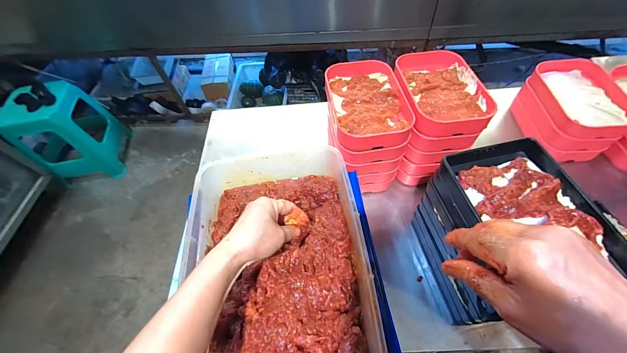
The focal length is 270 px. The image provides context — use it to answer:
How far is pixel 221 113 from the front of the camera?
2.377 feet

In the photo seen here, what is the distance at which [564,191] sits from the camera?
1.101 feet

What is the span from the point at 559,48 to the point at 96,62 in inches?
108.17

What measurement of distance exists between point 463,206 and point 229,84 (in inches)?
66.82

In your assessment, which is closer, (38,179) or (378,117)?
(378,117)

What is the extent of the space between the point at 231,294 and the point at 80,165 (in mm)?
1606

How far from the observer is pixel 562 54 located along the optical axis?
1.209 meters

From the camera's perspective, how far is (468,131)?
43.4 cm

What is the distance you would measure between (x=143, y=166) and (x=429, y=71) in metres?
1.612

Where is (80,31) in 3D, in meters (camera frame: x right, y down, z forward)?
(-1.291, -0.802, 1.523)

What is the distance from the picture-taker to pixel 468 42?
116.5 centimetres

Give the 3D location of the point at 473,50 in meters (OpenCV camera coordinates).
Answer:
(0.823, -0.646, 1.414)

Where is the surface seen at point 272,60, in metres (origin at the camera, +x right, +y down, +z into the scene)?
(-0.229, -0.652, 1.539)

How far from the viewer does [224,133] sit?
2.278 ft

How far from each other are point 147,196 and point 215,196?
1.250 meters

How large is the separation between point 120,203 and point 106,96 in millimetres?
710

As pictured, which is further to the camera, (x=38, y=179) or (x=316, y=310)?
(x=38, y=179)

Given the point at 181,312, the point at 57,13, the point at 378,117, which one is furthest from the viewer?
the point at 57,13

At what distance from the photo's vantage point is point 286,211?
14.68 inches

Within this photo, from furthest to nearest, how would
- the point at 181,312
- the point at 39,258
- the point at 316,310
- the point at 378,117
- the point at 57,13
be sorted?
the point at 57,13 → the point at 39,258 → the point at 378,117 → the point at 316,310 → the point at 181,312

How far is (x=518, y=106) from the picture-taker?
599mm

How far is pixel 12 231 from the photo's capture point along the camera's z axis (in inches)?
51.65

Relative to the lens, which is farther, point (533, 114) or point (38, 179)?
point (38, 179)
